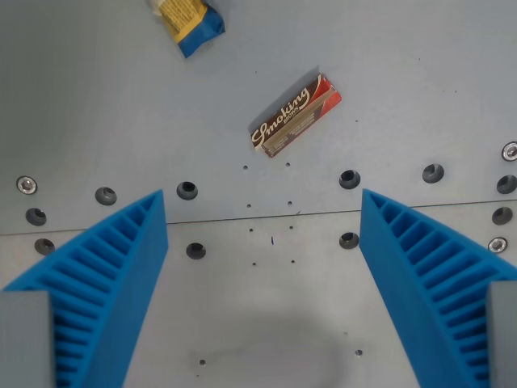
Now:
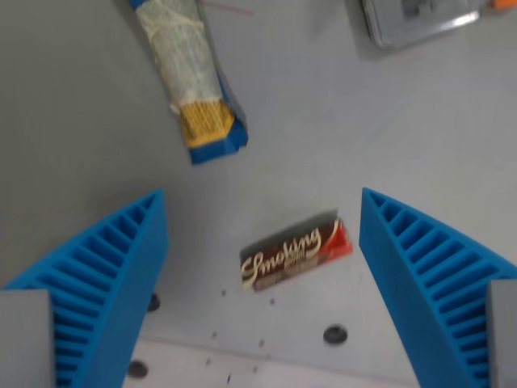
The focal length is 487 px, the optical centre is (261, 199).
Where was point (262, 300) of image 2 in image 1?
[278, 164]
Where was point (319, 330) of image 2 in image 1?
[334, 180]
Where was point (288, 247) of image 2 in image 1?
[285, 110]
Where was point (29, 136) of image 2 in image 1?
[55, 73]
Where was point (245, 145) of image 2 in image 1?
[223, 28]
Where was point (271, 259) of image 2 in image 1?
[273, 123]
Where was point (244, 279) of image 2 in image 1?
[255, 145]
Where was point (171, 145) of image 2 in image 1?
[165, 48]
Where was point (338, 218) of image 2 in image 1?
[320, 73]
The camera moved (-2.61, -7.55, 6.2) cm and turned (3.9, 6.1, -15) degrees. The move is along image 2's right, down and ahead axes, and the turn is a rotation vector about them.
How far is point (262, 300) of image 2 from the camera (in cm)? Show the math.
Match in image 1: (278, 164)
Lens distortion: small
With the camera's turn undone = (278, 164) rotated by (-3.9, -6.1, 15) degrees = (231, 196)
Shift in y = 196 − 300 = -104 px
Pixels from centre = 196 − 199 = -3 px
Depth = (focal length × move down − pixels from centre × move ahead) ÷ shift = (487 × (-7.55) − (-3) × 6.2) ÷ (-104) = (-3676.85 − (-18.6)) ÷ (-104) = -3658.25 ÷ (-104) = 35.2 cm
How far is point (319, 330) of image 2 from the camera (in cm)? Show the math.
Match in image 1: (334, 180)
Lens distortion: small
With the camera's turn undone = (334, 180) rotated by (-3.9, -6.1, 15) degrees = (280, 225)
Shift in y = 225 − 330 = -105 px
Pixels from centre = 225 − 199 = 26 px
Depth = (focal length × move down − pixels from centre × move ahead) ÷ shift = (487 × (-7.55) − 26 × 6.2) ÷ (-105) = (-3676.85 − 161.2) ÷ (-105) = -3838.05 ÷ (-105) = 36.6 cm
